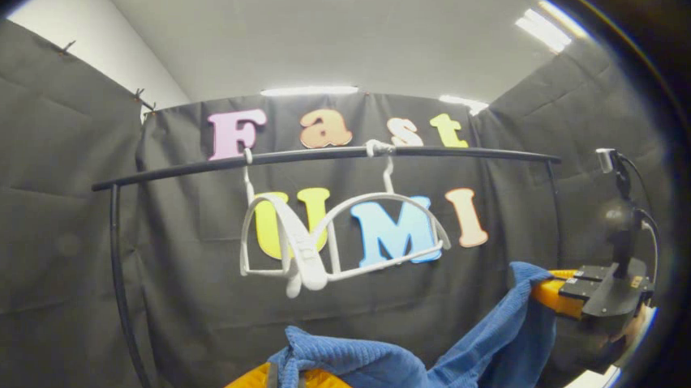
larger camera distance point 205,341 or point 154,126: Point 154,126
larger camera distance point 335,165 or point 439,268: Point 335,165
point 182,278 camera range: 63.8 cm
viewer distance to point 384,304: 68.3 cm
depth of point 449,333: 67.6 cm
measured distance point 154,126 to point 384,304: 116.5 cm
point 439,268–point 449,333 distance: 24.9 cm
